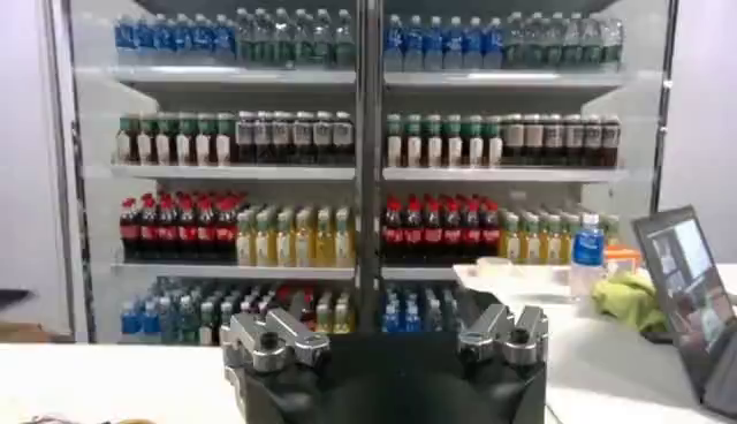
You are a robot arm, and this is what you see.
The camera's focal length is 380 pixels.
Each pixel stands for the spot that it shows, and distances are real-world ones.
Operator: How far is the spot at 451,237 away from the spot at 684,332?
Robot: 856mm
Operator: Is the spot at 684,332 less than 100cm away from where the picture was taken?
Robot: yes
